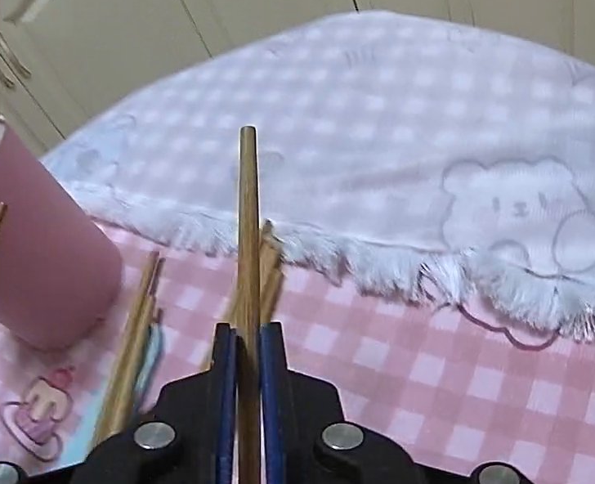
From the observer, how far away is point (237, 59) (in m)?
0.37

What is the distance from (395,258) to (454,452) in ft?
0.29

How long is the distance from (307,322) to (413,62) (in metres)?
0.18

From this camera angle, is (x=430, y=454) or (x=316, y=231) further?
(x=316, y=231)

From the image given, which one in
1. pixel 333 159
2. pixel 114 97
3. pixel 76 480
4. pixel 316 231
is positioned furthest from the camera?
pixel 114 97

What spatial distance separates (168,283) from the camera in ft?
0.85

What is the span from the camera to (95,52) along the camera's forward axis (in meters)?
1.06

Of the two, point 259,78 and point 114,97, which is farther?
point 114,97

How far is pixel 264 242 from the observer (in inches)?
9.78

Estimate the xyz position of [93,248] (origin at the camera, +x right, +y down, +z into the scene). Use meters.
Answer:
(-0.107, 0.004, 0.252)

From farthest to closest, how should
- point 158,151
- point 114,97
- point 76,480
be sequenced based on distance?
point 114,97, point 158,151, point 76,480

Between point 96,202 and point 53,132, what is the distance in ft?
3.21

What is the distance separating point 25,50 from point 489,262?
44.26 inches

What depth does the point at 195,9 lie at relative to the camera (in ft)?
3.65

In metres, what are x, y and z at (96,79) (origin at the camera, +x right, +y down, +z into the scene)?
(-0.479, -0.390, 1.105)

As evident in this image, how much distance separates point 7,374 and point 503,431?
25.9 centimetres

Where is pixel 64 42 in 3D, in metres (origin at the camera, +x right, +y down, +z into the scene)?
(-0.529, -0.455, 1.005)

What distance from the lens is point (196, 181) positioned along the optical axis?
0.976ft

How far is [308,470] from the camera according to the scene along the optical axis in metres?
0.07

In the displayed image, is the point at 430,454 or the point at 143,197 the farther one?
the point at 143,197

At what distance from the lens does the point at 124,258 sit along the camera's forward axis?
0.28 m

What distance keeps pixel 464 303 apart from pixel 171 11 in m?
1.11

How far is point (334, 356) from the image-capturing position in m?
0.21
